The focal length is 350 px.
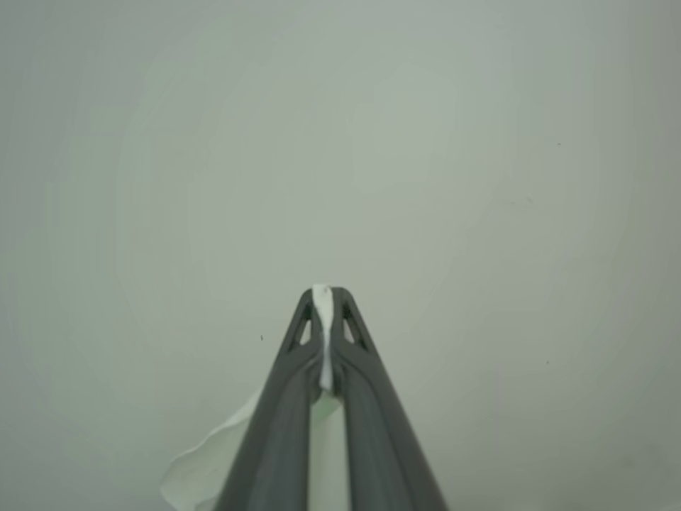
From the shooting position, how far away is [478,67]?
483mm

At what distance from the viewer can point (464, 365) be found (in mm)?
627

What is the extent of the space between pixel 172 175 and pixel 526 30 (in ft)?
1.700

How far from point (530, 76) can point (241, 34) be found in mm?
402

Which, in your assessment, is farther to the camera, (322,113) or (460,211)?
(460,211)

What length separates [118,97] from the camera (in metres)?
0.387

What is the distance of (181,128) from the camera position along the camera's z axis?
0.409m

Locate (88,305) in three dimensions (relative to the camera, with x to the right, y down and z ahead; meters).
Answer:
(-0.331, 0.066, 0.434)

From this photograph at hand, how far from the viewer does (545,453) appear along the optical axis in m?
0.716

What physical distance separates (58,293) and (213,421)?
27.7cm

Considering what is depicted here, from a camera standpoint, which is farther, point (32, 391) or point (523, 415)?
point (523, 415)

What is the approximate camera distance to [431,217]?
565 millimetres

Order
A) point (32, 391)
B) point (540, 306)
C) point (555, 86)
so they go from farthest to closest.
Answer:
1. point (540, 306)
2. point (555, 86)
3. point (32, 391)

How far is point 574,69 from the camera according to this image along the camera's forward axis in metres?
0.516

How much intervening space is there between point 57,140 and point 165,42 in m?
0.172

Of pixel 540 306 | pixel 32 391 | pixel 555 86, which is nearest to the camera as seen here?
pixel 32 391

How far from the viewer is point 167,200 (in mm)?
418

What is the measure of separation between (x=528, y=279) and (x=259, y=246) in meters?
0.467

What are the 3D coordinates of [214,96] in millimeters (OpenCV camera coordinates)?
(-154, -193, 410)

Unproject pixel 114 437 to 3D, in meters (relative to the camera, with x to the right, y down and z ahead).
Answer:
(-0.320, 0.259, 0.473)

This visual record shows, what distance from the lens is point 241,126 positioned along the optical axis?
422 millimetres

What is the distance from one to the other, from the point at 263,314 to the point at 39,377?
30.8cm
